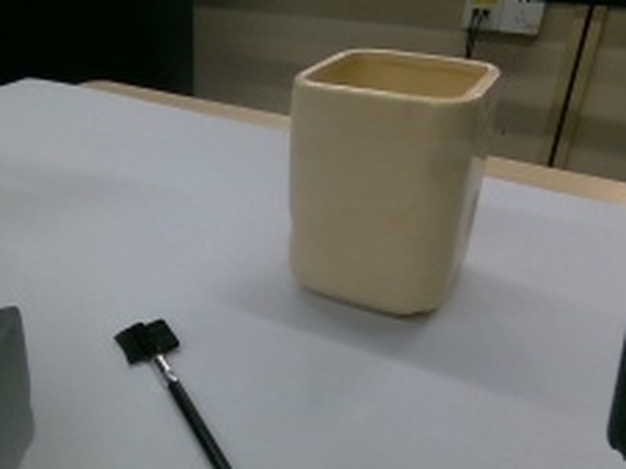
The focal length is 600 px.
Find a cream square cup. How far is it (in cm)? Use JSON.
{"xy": [392, 111], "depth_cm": 24.2}
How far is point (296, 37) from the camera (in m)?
1.644
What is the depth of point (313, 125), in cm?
26.3
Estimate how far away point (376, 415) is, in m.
0.244
